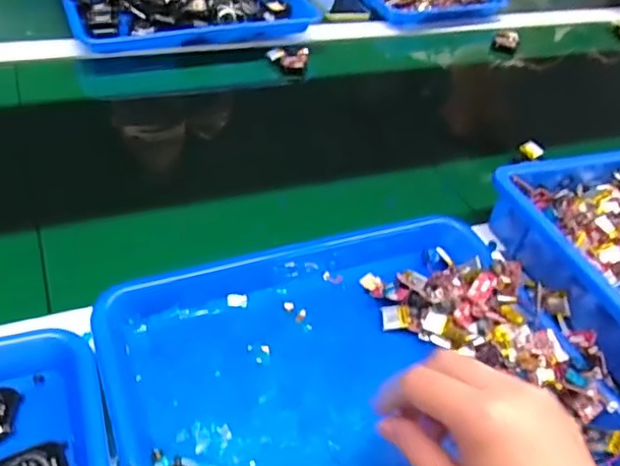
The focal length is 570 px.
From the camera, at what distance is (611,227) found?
0.51 metres

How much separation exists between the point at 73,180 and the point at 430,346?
2.769 feet

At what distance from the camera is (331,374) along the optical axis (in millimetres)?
419

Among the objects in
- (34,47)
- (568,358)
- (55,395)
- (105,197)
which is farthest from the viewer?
(105,197)

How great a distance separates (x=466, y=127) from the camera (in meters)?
1.53

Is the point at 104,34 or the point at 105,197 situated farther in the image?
the point at 105,197

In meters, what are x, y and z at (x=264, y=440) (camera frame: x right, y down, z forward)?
(-0.030, 0.133, 0.372)

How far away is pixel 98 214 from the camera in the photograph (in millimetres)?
1101

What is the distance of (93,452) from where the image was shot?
1.084ft

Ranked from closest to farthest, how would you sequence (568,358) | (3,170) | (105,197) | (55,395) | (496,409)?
(496,409) → (55,395) → (568,358) → (3,170) → (105,197)

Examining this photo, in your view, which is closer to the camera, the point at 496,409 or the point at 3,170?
the point at 496,409

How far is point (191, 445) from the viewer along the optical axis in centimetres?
36.0

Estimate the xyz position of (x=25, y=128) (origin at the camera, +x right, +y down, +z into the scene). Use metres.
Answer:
(-0.507, -0.186, 0.984)

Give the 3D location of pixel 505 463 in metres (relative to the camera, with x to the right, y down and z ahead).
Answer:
(0.091, 0.107, 0.275)

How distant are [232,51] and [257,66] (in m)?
0.04

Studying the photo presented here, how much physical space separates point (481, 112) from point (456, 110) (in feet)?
0.27

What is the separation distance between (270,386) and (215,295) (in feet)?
0.28

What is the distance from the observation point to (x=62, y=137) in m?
1.03

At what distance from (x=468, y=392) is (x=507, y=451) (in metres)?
0.03

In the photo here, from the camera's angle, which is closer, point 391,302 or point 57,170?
point 391,302

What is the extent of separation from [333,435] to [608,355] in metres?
0.23

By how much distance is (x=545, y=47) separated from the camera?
1.12 metres

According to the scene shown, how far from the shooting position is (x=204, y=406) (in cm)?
38.0
